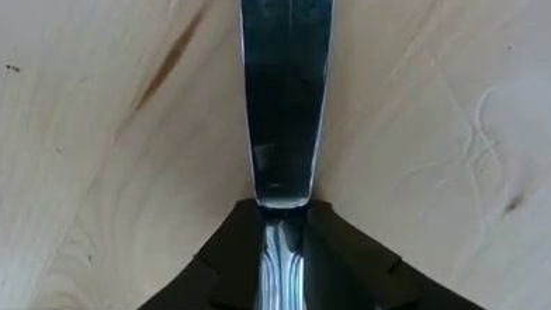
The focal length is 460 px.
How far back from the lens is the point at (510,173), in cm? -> That's 11.0 cm.
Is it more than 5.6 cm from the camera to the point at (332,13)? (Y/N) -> Y
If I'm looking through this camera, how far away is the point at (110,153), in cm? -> The point at (110,153) sits about 9.8 cm away.
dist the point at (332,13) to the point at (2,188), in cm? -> They're about 8.3 cm apart.
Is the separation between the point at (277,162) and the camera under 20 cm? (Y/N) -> Y
